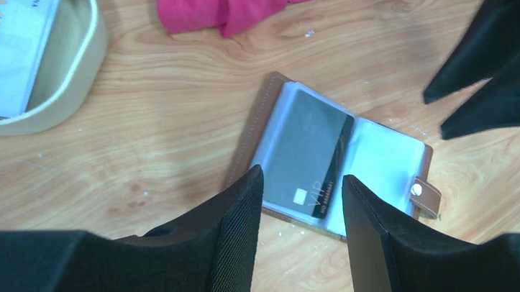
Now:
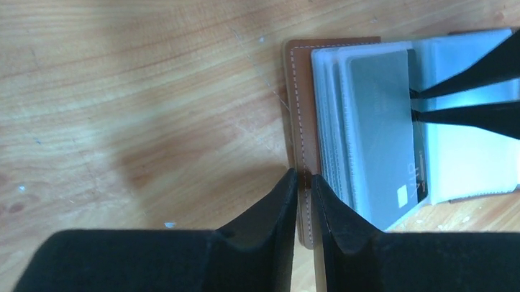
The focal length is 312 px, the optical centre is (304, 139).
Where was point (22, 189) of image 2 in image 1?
[145, 194]
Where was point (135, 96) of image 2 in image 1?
[204, 146]
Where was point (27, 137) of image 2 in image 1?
[151, 166]
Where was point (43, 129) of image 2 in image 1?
[159, 162]
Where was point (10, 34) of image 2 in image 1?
[152, 116]
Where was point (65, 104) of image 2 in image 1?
[170, 150]
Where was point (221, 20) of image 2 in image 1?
[251, 106]
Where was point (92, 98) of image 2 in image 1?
[183, 147]
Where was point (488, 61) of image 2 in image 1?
moved
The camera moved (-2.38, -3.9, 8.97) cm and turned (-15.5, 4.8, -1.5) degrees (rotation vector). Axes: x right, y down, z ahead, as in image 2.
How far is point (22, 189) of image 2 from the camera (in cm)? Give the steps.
In image 1: (145, 194)
Lens distortion: small
With the camera's turn undone = (145, 194) rotated by (15.5, -4.8, 1.5) degrees = (112, 105)
Parallax in x = 112 - 22 = 90 px
Pixels from centre = 112 - 304 = -192 px
Depth = (focal length * move right - pixels from centre * move ahead) / parallax = (312 * (-2.38) - (-192) * 8.97) / 90 = (-742.56 - (-1722.24)) / 90 = 979.68 / 90 = 10.9 cm
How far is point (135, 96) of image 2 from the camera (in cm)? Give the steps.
In image 1: (204, 146)
Lens distortion: small
With the camera's turn undone = (204, 146) rotated by (15.5, -4.8, 1.5) degrees = (171, 56)
Parallax in y = 56 - 96 = -40 px
Pixels from centre = 56 - 139 = -83 px
Depth = (focal length * move down - pixels from centre * move ahead) / parallax = (312 * (-3.9) - (-83) * 8.97) / (-40) = (-1216.8 - (-744.51)) / (-40) = -472.29 / (-40) = 11.8 cm
